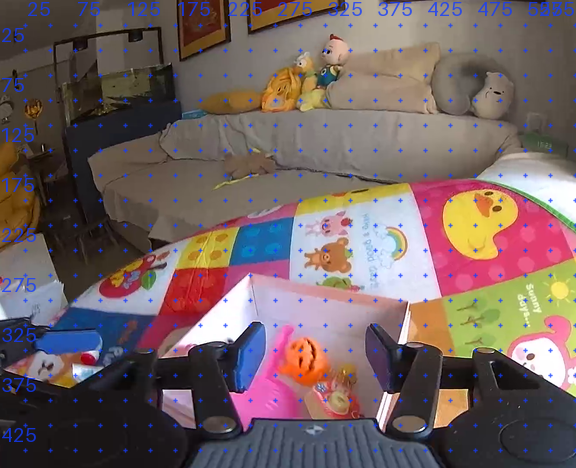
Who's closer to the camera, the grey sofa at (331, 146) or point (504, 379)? point (504, 379)
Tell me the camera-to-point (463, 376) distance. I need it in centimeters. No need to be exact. approx. 8 cm
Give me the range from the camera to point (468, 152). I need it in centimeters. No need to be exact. approx. 93 cm
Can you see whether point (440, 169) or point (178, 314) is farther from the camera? point (440, 169)
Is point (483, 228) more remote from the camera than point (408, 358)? yes
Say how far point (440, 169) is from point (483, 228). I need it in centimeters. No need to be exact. approx. 71 cm
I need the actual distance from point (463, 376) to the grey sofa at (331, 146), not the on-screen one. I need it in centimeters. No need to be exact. approx. 131 cm
